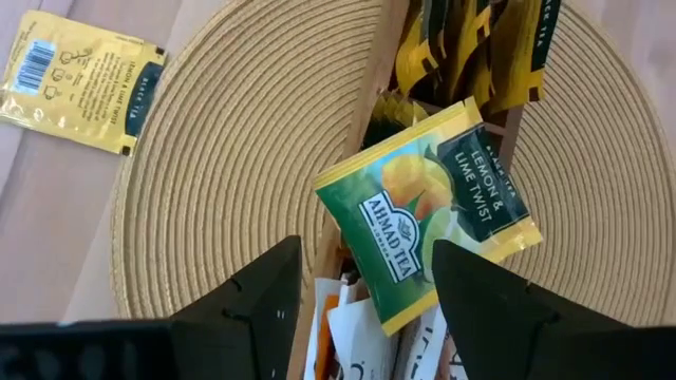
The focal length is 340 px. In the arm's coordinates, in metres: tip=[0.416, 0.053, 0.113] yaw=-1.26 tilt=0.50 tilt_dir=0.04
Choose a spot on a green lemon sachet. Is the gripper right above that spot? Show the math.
Green lemon sachet: pixel (429, 229)
Spot straight below the gripper: (363, 251)
Offset right in the picture ≈ 0.026 m
Offset up in the picture ≈ 0.008 m
Picture right, in the arm's axes = (cos(yaw), sin(yaw)) = (cos(-1.26), sin(-1.26)) = (0.306, -0.952)
Picture up, in the arm's axes = (-sin(yaw), cos(yaw)) = (0.952, 0.306)
Move = offset right · picture right + offset up · picture up = 0.026 · (0.306, -0.952) + 0.008 · (0.952, 0.306) = (0.016, -0.022) m
New position = tip + move = (0.416, 0.053) + (0.016, -0.022) = (0.432, 0.031) m
Distance to move = √(0.016² + (-0.022)²) = 0.027 m
Lined up (within 0.02 m)? 0.027 ≥ 0.02, so no
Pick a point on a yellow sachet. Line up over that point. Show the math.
Yellow sachet: pixel (80, 80)
Spot straight below the gripper: (363, 251)
Offset right in the picture ≈ -0.140 m
Offset up in the picture ≈ 0.089 m
Picture right, in the arm's axes = (cos(yaw), sin(yaw)) = (cos(-1.26), sin(-1.26)) = (0.306, -0.952)
Picture up, in the arm's axes = (-sin(yaw), cos(yaw)) = (0.952, 0.306)
Move = offset right · picture right + offset up · picture up = -0.140 · (0.306, -0.952) + 0.089 · (0.952, 0.306) = (0.042, 0.161) m
New position = tip + move = (0.416, 0.053) + (0.042, 0.161) = (0.458, 0.214) m
Distance to move = √(0.042² + 0.161²) = 0.166 m
Already lined up (within 0.02 m)? 0.166 ≥ 0.02, so no
